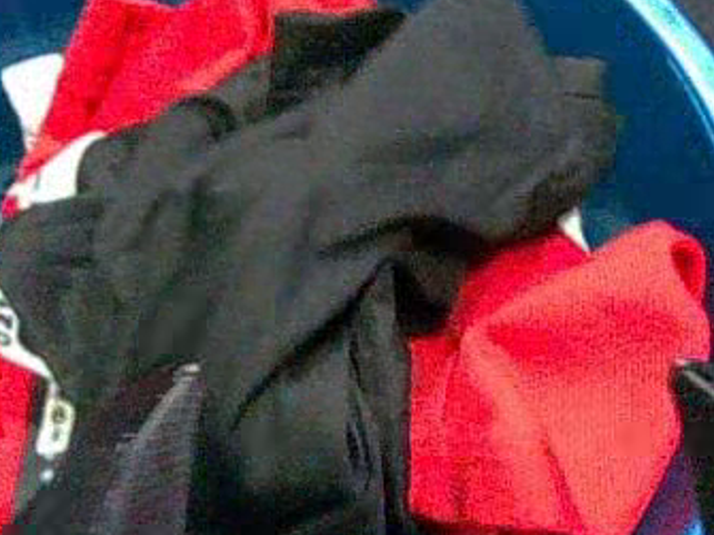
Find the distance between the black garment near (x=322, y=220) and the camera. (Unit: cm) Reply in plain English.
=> From the look of it, the black garment near (x=322, y=220) is 19 cm from the camera.
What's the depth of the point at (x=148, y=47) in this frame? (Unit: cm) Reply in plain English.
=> The point at (x=148, y=47) appears at a camera distance of 32 cm.
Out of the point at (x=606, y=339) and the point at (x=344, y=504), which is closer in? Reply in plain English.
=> From the camera's viewpoint, the closer of the point at (x=606, y=339) and the point at (x=344, y=504) is the point at (x=344, y=504).
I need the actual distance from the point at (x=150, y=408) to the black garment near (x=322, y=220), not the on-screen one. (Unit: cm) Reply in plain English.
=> From the point at (x=150, y=408) to the black garment near (x=322, y=220) it is 10 cm.
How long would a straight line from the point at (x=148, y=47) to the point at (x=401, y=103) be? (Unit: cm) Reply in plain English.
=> The 3D distance between the point at (x=148, y=47) and the point at (x=401, y=103) comes to 14 cm.
